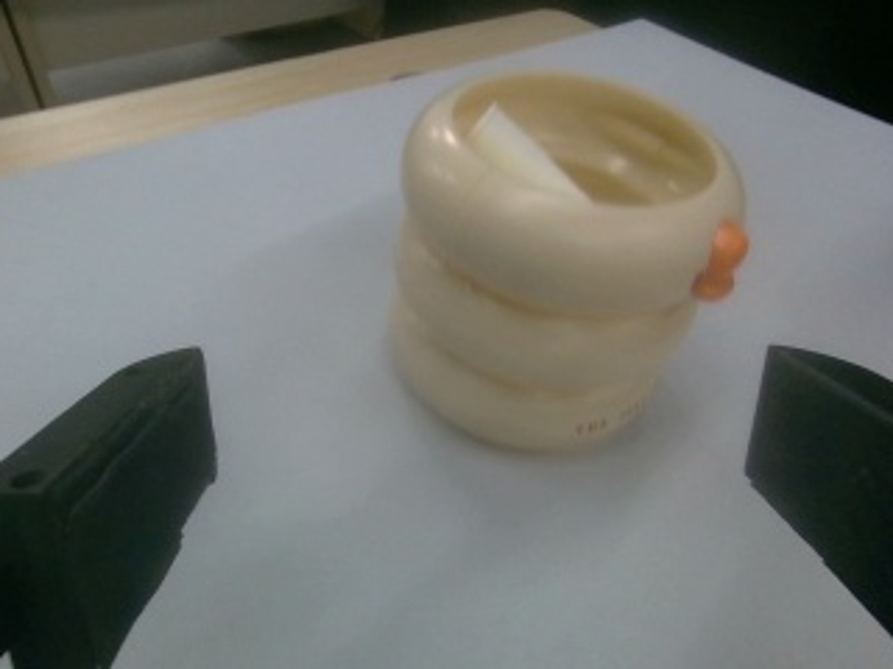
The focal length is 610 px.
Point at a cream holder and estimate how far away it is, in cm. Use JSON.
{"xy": [553, 277], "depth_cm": 15.4}
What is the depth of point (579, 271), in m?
0.152
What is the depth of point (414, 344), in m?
0.206
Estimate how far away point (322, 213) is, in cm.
29.8
